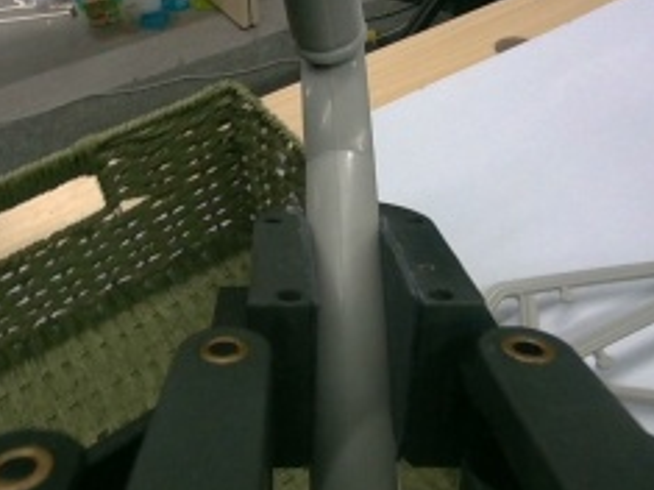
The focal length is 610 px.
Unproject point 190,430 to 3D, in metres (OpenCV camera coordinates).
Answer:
(-0.013, 0.018, 0.058)

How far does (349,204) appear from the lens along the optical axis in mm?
106

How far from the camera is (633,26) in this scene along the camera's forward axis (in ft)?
2.018

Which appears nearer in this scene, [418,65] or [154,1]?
[418,65]

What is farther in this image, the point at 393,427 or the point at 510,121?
the point at 510,121

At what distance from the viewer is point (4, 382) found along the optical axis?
33.6 centimetres

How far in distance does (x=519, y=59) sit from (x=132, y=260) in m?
0.411

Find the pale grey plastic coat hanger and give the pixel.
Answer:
[332, 129]

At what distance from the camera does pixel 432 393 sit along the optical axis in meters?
0.082

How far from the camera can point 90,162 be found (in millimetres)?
306

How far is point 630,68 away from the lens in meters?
0.566

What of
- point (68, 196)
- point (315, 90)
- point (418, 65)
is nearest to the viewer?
point (315, 90)

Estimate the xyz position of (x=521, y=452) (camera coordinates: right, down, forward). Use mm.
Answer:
(19, 20, 61)

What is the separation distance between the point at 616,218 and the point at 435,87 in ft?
0.633

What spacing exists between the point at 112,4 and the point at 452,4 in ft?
3.554

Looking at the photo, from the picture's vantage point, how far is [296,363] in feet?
0.260

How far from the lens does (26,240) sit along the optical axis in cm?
40.8
